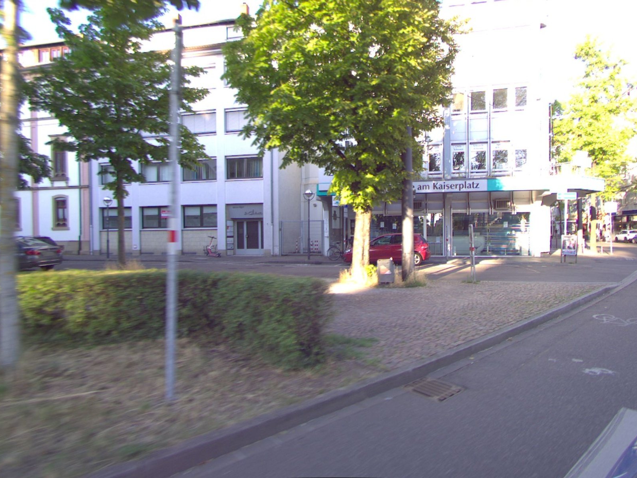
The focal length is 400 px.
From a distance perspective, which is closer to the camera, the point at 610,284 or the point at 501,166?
the point at 610,284

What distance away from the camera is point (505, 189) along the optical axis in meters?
19.8

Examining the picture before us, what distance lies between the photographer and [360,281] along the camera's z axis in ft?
37.4

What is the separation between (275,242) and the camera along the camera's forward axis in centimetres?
2445

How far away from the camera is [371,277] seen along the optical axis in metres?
11.7

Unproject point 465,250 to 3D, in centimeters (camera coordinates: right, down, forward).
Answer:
(929, 72, 2452)

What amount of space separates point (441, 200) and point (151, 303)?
1984 centimetres

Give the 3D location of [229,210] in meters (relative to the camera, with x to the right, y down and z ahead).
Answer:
(-5.67, -1.73, 25.61)

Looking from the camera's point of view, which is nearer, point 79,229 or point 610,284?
point 610,284

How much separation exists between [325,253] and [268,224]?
4046 mm

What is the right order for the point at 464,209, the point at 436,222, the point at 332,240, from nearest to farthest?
the point at 464,209, the point at 332,240, the point at 436,222

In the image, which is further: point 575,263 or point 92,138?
point 575,263

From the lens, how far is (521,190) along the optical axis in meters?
21.3

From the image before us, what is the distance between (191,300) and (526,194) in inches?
824

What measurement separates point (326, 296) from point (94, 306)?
16.3 feet

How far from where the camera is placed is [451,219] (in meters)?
21.8

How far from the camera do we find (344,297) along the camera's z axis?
8.75 meters

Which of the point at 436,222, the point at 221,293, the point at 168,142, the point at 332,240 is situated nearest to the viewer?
the point at 221,293

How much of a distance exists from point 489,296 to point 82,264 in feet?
67.1

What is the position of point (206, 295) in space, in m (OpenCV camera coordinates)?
(-1.43, 0.69, 5.13)

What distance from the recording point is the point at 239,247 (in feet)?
85.8

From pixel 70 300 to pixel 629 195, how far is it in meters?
72.4

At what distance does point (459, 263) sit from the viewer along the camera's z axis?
17.4 meters
